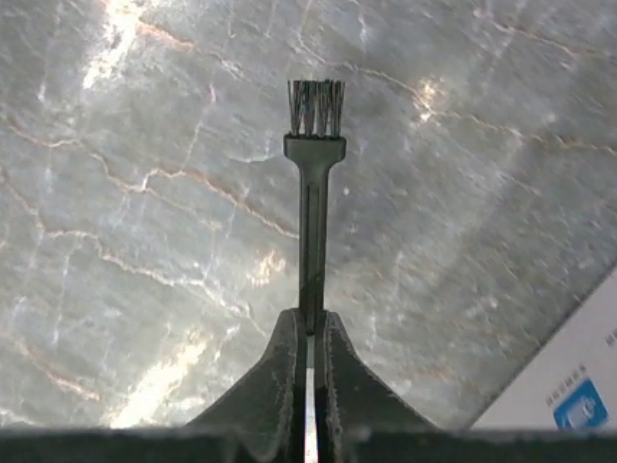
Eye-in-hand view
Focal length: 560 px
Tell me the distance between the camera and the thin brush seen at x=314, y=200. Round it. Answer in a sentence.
The camera is separated from the thin brush seen at x=314, y=200 by 0.13 m.
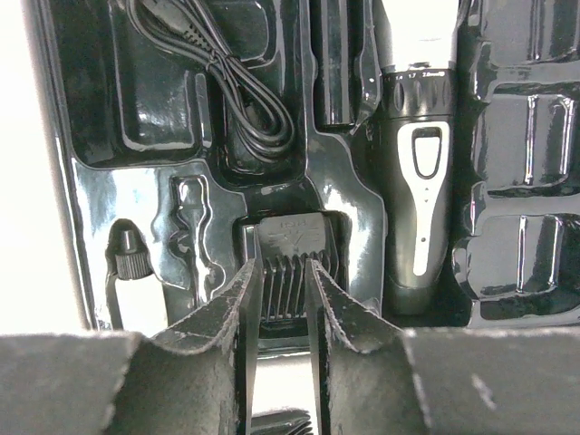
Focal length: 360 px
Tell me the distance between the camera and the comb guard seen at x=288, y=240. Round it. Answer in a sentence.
The camera is separated from the comb guard seen at x=288, y=240 by 0.17 m.
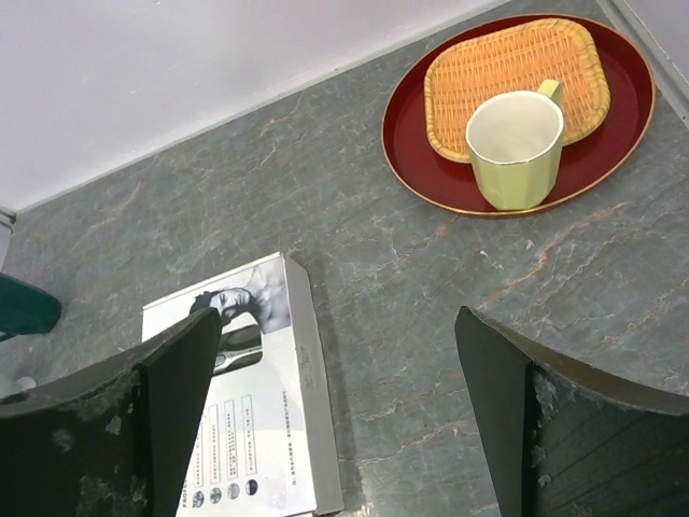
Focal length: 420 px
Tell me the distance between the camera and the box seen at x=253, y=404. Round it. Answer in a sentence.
The camera is separated from the box seen at x=253, y=404 by 0.42 m.
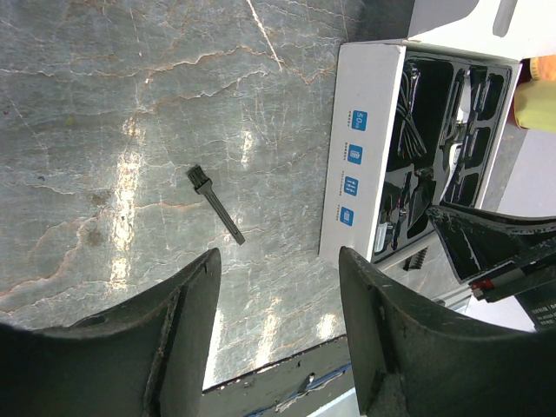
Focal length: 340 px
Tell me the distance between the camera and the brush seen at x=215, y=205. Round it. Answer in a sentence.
The camera is separated from the brush seen at x=215, y=205 by 0.25 m.
